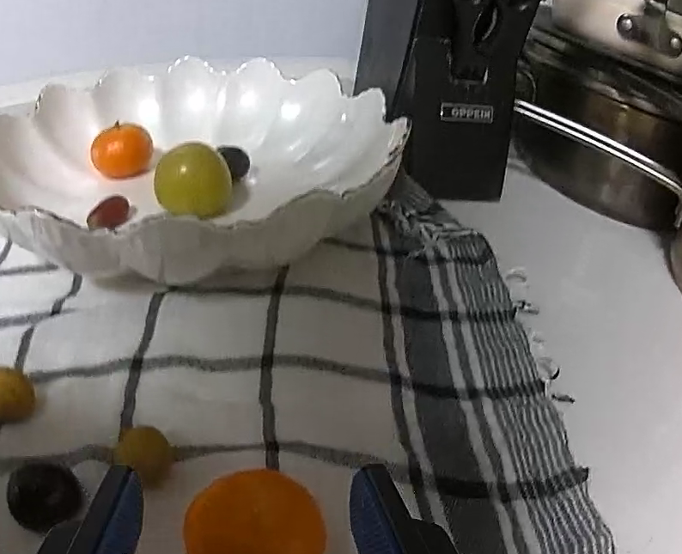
**Question:** i need the depth for the spot at (x=267, y=259)
(A) 39.5 cm (B) 25.2 cm (C) 16.0 cm
**Answer:** B

**Question:** Depth reading at the spot at (x=537, y=228)?
(A) 65.3 cm (B) 113.7 cm (C) 21.5 cm (D) 37.5 cm
**Answer:** D

**Question:** Which is farther from the spot the photo was taken from, the spot at (x=161, y=342) or the spot at (x=617, y=487)?
(A) the spot at (x=161, y=342) (B) the spot at (x=617, y=487)
**Answer:** A

**Question:** How far is the spot at (x=368, y=170) from where the picture was taken?
(A) 16.2 cm (B) 31.4 cm
**Answer:** B

**Question:** What's the depth of the spot at (x=499, y=98) in this frame?
(A) 63.7 cm (B) 114.2 cm (C) 35.6 cm
**Answer:** C

**Question:** How far off is the spot at (x=257, y=377) from whoever took this picture?
(A) 59.5 cm (B) 14.2 cm (C) 22.9 cm (D) 36.9 cm
**Answer:** C

